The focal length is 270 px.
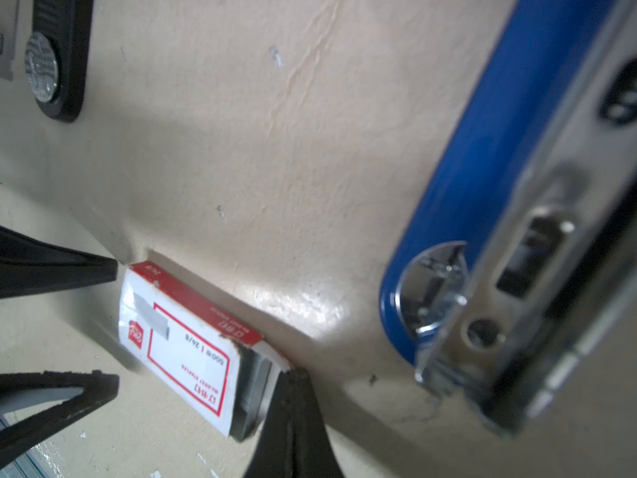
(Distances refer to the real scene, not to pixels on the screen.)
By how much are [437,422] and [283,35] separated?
0.385 feet

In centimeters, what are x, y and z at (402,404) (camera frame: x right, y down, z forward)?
(2.5, 4.7, 8.5)

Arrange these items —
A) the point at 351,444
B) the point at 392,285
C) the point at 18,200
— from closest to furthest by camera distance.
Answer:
the point at 392,285 → the point at 351,444 → the point at 18,200

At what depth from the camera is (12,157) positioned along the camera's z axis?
0.160 meters

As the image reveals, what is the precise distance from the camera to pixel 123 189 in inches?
4.74

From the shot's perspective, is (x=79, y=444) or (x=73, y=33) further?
(x=79, y=444)

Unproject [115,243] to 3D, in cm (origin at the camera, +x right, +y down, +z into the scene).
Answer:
(-10.5, 0.2, 12.9)

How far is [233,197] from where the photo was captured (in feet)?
0.318

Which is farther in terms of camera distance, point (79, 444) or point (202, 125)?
point (79, 444)

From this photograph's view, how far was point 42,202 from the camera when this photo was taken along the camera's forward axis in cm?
15.2

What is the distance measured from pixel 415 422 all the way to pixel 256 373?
0.168 ft

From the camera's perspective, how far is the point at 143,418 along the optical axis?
142 mm

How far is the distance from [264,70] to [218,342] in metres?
0.088

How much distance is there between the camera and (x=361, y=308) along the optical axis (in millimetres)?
85

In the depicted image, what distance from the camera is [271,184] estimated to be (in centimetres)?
9.0

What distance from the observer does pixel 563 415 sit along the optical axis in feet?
0.233

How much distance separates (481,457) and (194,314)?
9.8cm

